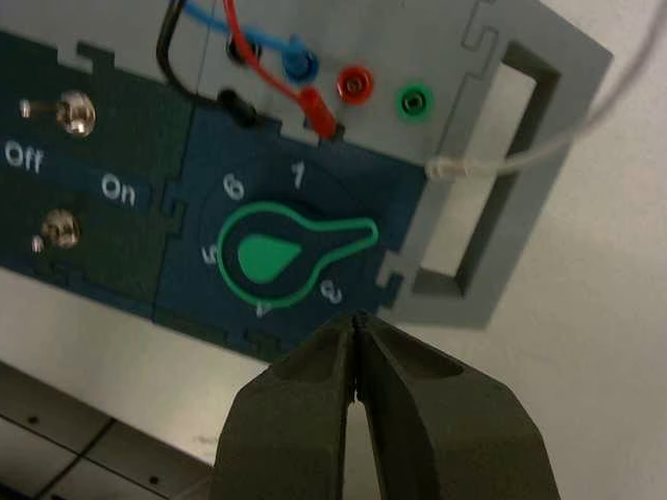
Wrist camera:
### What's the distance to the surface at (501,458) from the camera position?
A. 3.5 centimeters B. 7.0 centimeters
B

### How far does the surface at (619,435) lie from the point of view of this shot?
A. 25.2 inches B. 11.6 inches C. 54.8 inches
B

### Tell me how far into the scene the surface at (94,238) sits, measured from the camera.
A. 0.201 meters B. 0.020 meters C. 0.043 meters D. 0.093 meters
A

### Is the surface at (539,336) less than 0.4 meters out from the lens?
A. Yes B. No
A

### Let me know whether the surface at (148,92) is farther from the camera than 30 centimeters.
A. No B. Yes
A

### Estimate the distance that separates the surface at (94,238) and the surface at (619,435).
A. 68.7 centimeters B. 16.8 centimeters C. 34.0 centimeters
C

